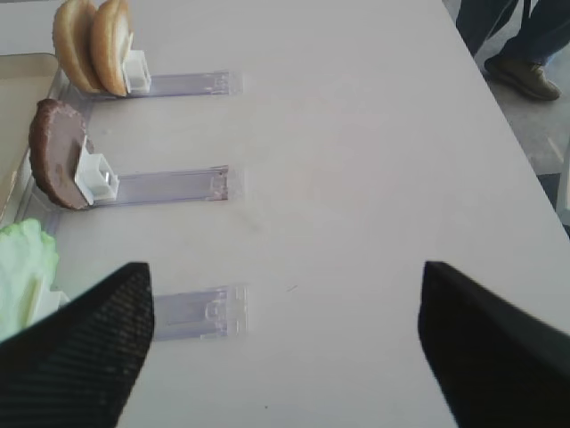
Give me the depth of the surface at (145,241).
a: 8.4 cm
b: 77.8 cm
c: 17.6 cm
d: 37.0 cm
Answer: d
Estimate the distance between the camera and the surface at (303,84).
a: 49.6 cm
b: 25.5 cm
c: 96.2 cm
d: 186.6 cm
Answer: a
Work out how much farther the surface at (330,145) lies from the camera than the surface at (162,274) does.
a: 8.6 cm
b: 16.0 cm
Answer: a
